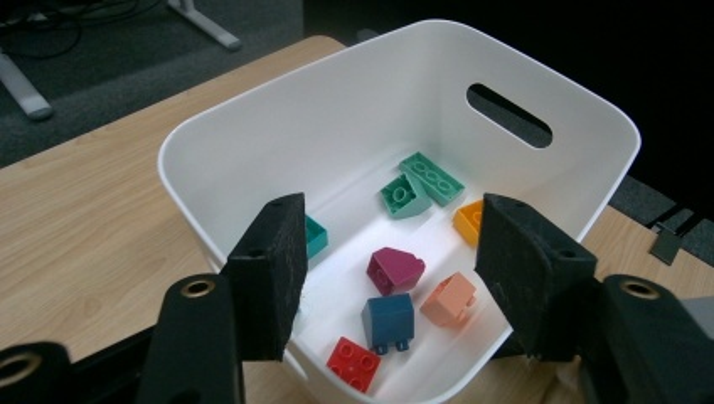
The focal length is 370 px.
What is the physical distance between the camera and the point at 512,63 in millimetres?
279

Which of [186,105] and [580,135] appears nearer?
[580,135]

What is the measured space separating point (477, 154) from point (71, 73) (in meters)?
1.654

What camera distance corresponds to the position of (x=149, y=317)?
270mm

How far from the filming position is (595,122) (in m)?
0.257

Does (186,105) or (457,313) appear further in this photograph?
(186,105)

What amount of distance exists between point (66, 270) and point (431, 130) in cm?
33.8

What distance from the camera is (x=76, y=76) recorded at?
1.380 metres

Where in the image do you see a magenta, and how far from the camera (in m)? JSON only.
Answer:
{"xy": [393, 270], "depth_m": 0.276}

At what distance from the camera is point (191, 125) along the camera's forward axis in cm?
18.9

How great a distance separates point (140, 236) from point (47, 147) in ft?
3.910

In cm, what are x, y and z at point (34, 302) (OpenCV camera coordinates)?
(-23.7, 7.3, 26.6)

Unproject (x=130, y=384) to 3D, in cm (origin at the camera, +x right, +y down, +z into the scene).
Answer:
(-3.8, 3.0, 6.0)

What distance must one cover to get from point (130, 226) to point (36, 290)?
76mm

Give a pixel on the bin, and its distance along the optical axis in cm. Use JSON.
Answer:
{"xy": [253, 118], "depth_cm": 22.2}

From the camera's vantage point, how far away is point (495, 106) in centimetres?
155.2

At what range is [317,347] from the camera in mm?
267

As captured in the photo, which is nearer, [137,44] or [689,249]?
[689,249]

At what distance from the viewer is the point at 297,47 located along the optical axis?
0.509m
